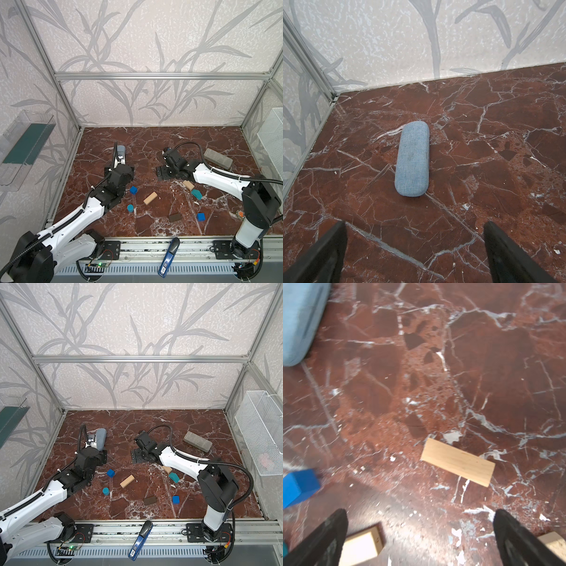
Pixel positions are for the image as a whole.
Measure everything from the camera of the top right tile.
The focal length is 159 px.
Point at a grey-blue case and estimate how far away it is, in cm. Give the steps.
Pixel: (412, 159)
Endpoints: (411, 196), (413, 121)
Size in the image = √((413 - 411)² + (196 - 121)²) = 75 px
Actual size ≈ 15.2 cm
Depth = focal length × actual size / size in the image = 159 × 15.2 / 75 = 32.2 cm
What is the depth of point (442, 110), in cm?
41.0
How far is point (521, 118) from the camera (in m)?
0.350
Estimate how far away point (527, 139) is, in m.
0.318
